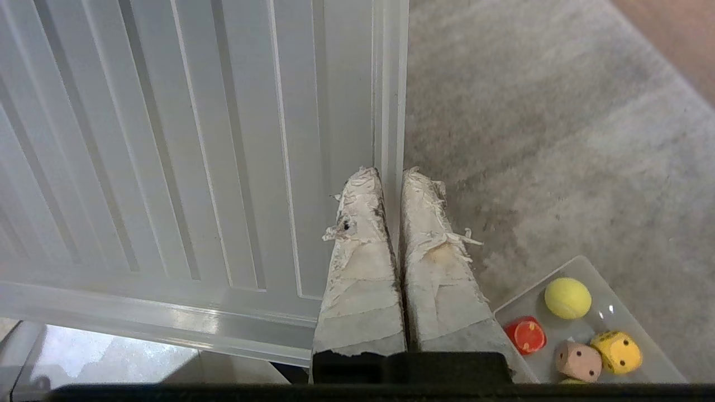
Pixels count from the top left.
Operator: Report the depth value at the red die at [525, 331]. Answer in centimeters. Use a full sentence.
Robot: Looking through the camera, the red die at [525, 331] is about 55.8 cm away.
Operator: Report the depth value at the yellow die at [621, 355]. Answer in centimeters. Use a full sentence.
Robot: Looking through the camera, the yellow die at [621, 355] is about 53.8 cm away.
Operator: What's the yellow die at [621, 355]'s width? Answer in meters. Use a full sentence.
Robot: To fit around the yellow die at [621, 355], the fingers should spread 0.054 m.
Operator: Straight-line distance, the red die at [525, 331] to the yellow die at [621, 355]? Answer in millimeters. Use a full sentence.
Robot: Measured in 3D, the distance from the red die at [525, 331] to the yellow die at [621, 355] is 141 mm.
